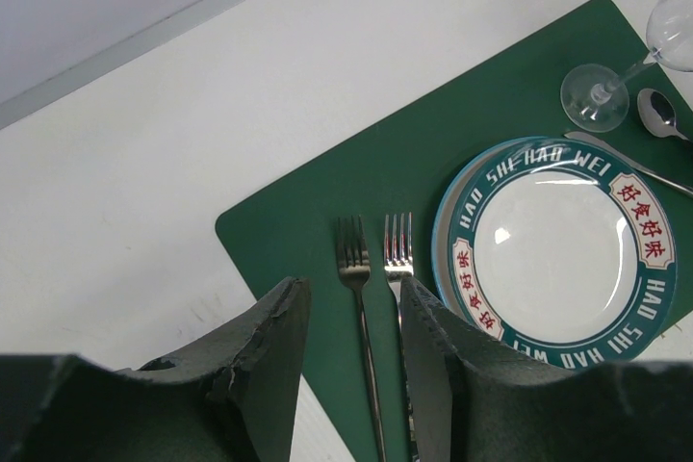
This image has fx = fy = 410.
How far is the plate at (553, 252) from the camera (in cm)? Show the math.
Actual size: about 21.1 cm
Edge pixels: (443, 200), (672, 297)
Size in the image = sqrt((672 - 443)^2 + (297 - 200)^2) = 249 px
Distance from the camera = focal length * actual size / size in the image = 410 * 21.1 / 249 = 34.7 cm
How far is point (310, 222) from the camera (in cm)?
35.9
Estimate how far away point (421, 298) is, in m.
0.115
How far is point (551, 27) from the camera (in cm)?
39.1
